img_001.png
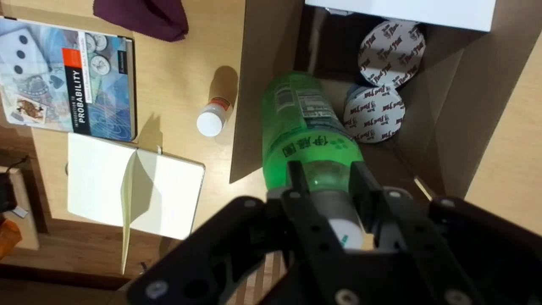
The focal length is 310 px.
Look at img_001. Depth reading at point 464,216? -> 11.2 cm
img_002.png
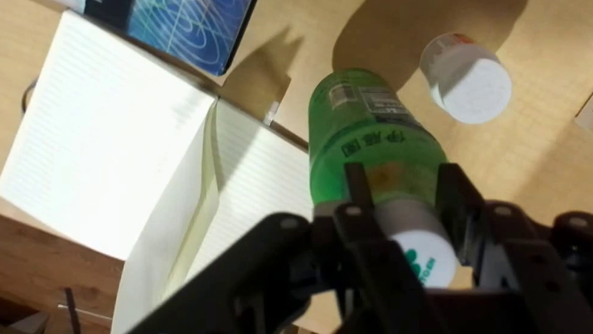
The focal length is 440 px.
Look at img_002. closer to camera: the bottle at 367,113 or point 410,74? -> the bottle at 367,113
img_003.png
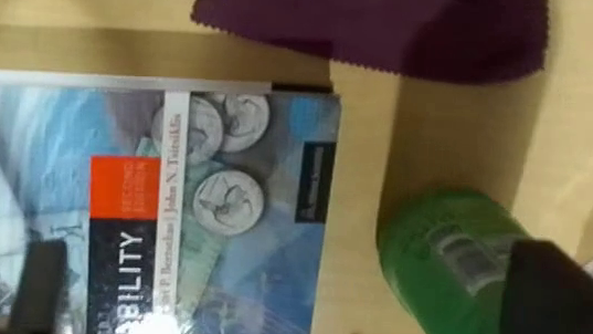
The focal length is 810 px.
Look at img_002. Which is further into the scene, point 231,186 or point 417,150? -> point 231,186
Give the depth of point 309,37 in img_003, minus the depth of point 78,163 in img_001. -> -27.1 cm
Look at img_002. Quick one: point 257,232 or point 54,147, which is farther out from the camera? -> point 54,147
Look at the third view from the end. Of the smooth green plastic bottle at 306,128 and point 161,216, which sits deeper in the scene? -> point 161,216
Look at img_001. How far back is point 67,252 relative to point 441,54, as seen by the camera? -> 142.7 cm
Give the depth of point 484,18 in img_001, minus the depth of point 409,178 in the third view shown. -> -11.0 cm
